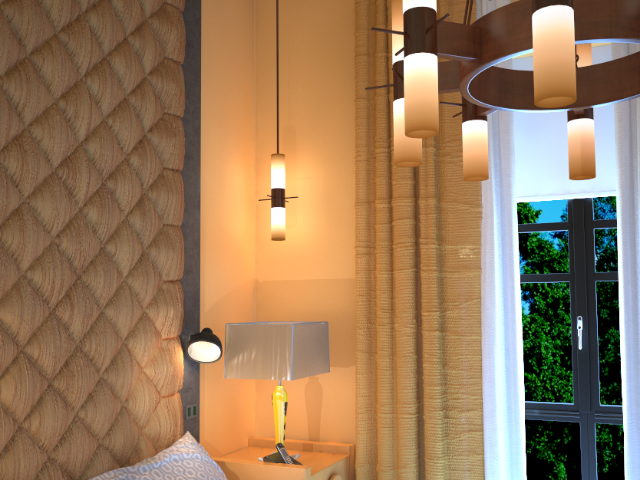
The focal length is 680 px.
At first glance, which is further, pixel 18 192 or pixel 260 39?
pixel 260 39

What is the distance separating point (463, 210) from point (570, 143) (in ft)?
4.73

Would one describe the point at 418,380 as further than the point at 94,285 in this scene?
Yes

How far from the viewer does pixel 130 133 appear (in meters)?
3.27

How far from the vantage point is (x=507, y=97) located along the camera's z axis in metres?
2.20

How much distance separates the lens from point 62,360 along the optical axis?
2808mm

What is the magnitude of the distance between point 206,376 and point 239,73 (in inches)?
76.4

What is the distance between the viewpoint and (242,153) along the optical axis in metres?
4.41

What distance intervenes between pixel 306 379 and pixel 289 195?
3.90ft

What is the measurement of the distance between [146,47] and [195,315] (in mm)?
1421

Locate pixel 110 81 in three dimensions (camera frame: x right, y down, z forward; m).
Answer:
(-0.96, -0.73, 3.16)

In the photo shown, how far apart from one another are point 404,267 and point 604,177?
1.24 metres

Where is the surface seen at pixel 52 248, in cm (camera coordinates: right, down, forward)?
(-110, 3, 282)

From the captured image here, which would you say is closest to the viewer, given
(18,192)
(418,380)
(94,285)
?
(18,192)

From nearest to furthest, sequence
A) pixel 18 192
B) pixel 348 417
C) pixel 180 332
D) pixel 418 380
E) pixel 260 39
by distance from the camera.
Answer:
1. pixel 18 192
2. pixel 180 332
3. pixel 418 380
4. pixel 348 417
5. pixel 260 39

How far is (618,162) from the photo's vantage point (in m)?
3.53

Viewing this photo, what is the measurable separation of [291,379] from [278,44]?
7.44ft

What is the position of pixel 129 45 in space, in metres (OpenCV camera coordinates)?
(-0.92, -0.93, 3.32)

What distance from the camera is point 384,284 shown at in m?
3.87

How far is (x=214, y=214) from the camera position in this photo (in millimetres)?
4070

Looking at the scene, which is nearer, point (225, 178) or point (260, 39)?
point (225, 178)

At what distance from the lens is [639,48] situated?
3.49 m

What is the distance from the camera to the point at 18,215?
8.74ft
